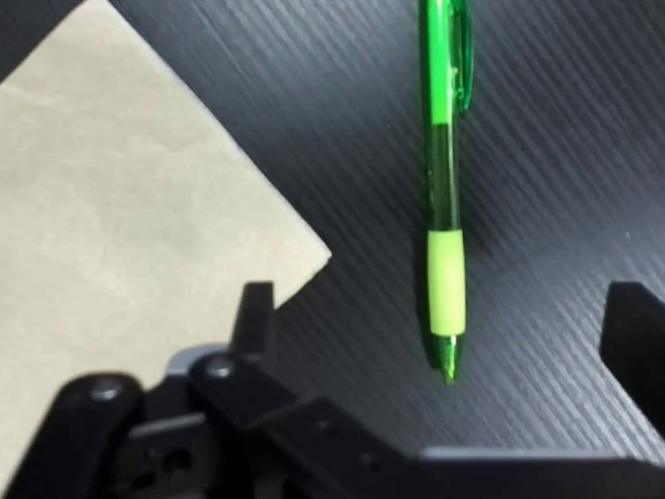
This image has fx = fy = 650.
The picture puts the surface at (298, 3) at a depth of 186 mm.
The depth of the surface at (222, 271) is 201 mm.
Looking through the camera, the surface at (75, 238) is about 199 mm away.
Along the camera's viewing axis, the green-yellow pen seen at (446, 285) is 193 mm out.
